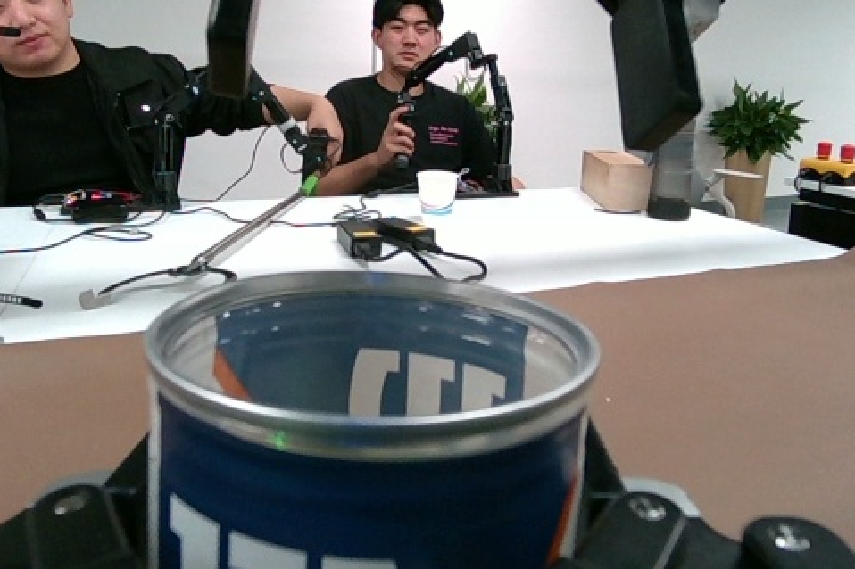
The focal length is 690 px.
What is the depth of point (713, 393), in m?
0.555
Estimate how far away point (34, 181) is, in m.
1.434
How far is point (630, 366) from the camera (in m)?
0.605
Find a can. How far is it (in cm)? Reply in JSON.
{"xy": [366, 505], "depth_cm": 9.3}
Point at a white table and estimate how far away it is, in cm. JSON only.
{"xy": [563, 255], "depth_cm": 99.6}
